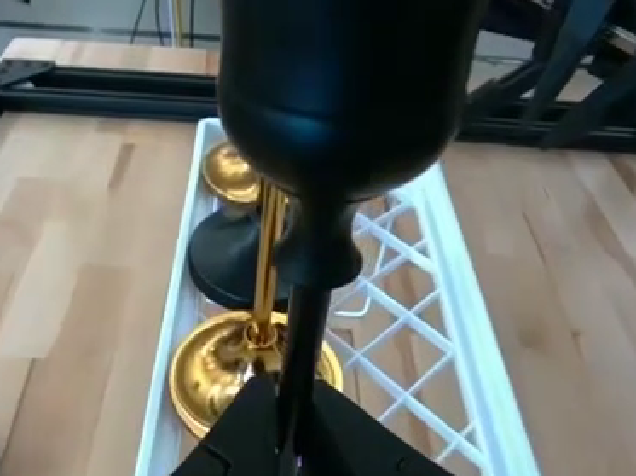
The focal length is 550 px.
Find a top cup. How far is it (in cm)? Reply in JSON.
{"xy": [345, 96], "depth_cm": 6.1}
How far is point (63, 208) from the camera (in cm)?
50.0
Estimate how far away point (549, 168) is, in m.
0.578
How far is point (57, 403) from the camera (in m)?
0.366
